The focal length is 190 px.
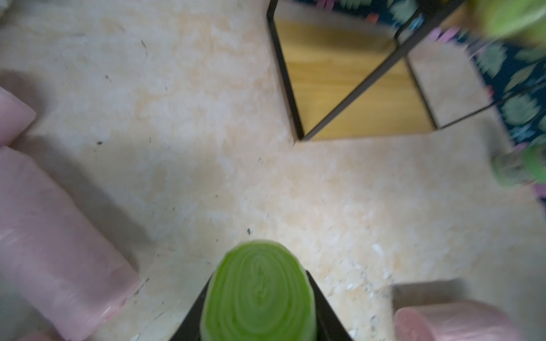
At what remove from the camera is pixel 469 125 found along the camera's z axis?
453mm

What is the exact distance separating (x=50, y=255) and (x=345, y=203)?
0.306m

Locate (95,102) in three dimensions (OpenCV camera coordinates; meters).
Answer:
(-0.187, -0.072, 0.212)

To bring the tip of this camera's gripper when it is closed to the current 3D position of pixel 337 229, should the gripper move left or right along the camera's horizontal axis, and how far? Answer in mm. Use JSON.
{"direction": "right", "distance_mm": 100}

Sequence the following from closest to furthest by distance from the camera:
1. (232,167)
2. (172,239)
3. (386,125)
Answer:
(172,239) < (232,167) < (386,125)

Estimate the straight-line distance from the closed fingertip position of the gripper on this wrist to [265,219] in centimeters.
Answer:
13.6

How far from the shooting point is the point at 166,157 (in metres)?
0.217

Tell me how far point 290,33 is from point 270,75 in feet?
0.307

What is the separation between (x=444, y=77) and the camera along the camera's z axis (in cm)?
48.5

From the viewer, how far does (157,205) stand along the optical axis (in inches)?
7.87

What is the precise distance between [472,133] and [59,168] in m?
0.740

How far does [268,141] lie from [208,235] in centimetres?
13.6

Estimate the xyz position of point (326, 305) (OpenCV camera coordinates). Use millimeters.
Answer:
(23, 46, 71)

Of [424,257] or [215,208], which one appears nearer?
[215,208]

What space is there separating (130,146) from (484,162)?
0.673 metres

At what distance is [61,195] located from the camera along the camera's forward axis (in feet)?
0.547

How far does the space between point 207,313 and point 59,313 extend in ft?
0.461

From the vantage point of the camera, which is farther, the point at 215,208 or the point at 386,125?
the point at 386,125

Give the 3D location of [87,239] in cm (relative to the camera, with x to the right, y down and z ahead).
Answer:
(-14.5, 5.2, 15.7)

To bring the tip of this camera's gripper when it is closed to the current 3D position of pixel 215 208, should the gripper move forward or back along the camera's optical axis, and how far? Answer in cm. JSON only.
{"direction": "forward", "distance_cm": 12.2}

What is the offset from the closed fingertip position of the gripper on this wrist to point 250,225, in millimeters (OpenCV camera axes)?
(-15, 8, 128)

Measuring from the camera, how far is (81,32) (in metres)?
0.231

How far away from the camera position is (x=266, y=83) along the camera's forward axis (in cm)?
29.4

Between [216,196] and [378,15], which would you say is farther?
[378,15]

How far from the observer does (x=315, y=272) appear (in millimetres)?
230

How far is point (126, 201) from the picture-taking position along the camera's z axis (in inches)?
7.58

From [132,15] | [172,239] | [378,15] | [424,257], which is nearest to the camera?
[172,239]
